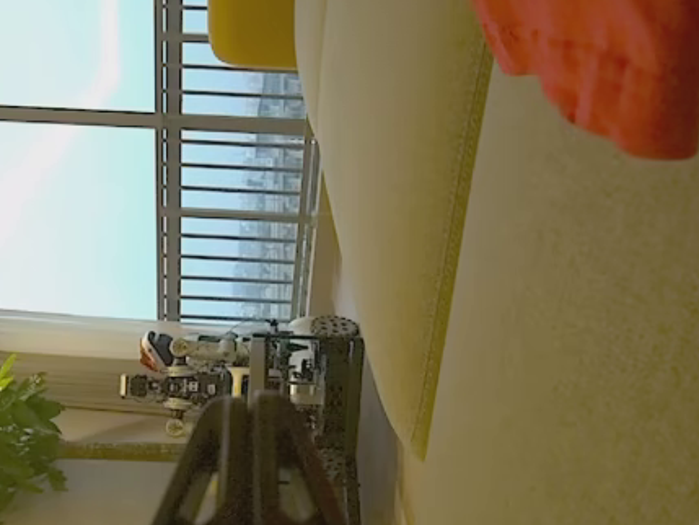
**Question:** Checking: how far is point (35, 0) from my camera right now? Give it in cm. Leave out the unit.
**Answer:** 387

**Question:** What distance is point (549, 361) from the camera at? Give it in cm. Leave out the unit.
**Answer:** 29

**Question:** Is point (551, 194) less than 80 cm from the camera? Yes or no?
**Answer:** Yes.

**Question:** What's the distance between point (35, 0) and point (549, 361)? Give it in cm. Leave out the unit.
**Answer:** 413

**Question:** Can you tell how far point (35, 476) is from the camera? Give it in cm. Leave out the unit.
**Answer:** 365

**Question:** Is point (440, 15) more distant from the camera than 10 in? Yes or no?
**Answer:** Yes.

